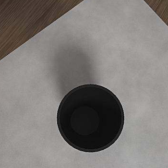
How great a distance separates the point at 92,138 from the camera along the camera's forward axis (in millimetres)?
238

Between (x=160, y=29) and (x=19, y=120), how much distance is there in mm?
275

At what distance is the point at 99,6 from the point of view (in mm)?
329

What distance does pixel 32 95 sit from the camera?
0.941 feet

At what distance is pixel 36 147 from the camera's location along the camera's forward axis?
0.886 ft

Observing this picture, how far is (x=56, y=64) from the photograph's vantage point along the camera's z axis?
30.0cm

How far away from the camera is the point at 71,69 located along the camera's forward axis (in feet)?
0.98

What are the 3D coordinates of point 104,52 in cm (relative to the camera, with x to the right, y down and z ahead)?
(3.4, -5.2, 31.1)

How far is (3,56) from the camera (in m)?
0.30

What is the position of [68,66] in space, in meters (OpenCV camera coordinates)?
(-0.024, -0.027, 0.301)

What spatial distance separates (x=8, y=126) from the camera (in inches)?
10.80
